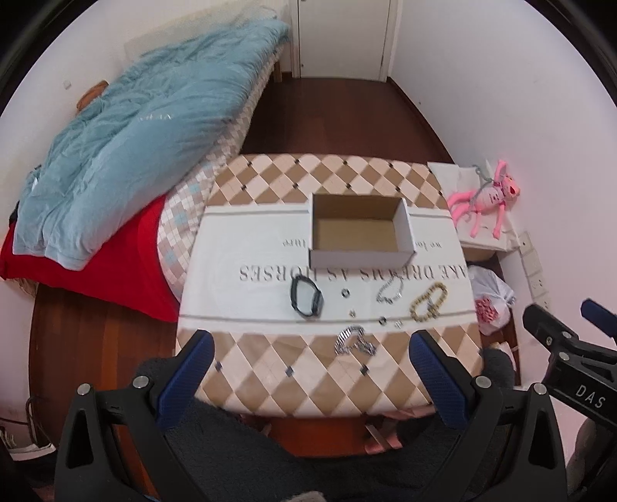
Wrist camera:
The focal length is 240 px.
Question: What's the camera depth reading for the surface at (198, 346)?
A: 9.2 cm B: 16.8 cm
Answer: A

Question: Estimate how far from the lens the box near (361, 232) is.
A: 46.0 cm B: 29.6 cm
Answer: A

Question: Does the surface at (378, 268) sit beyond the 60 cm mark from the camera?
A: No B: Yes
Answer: A

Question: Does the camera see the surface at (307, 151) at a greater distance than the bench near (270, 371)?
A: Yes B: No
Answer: A

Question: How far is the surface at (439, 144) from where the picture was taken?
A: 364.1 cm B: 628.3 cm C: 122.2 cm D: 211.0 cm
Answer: C

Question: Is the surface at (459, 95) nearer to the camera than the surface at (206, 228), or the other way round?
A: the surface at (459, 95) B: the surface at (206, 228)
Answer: B

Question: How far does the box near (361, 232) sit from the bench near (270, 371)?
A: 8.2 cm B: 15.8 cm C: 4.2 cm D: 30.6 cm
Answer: D

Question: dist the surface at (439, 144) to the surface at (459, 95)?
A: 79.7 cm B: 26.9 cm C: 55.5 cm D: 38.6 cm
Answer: D

